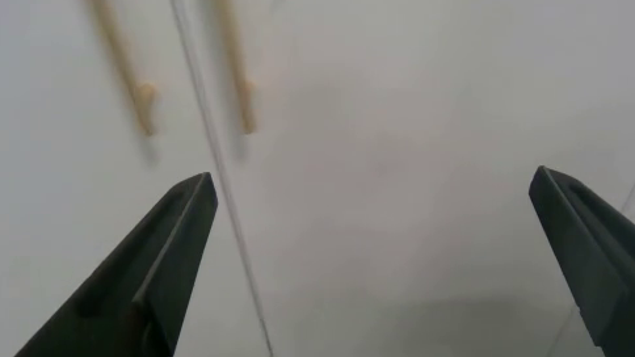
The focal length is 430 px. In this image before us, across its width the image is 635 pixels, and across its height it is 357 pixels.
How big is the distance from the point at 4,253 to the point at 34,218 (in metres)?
0.075

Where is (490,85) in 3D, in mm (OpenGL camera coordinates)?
(132, 71, -322)

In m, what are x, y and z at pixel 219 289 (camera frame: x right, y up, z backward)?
(-0.113, -0.129, -0.495)

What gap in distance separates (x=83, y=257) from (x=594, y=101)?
507 millimetres

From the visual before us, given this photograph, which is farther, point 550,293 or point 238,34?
point 550,293

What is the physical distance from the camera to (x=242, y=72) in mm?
321

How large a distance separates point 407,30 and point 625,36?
0.517 ft

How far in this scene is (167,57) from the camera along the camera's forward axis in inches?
12.47

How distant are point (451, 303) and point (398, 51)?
33.1 centimetres

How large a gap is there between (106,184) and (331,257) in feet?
0.745

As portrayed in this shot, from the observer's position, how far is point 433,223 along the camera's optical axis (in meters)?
0.418

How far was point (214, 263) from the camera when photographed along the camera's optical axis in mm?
463

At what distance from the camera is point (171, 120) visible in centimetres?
35.0

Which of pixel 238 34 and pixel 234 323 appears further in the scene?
pixel 234 323

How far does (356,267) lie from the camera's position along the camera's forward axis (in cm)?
46.4

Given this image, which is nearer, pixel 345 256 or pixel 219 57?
pixel 219 57

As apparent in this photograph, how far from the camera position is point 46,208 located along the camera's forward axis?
41.4cm

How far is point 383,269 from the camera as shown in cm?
46.5

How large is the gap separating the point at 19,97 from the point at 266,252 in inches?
9.80

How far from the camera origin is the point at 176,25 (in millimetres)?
302

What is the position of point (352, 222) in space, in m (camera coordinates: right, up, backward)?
(0.034, -0.044, -0.419)
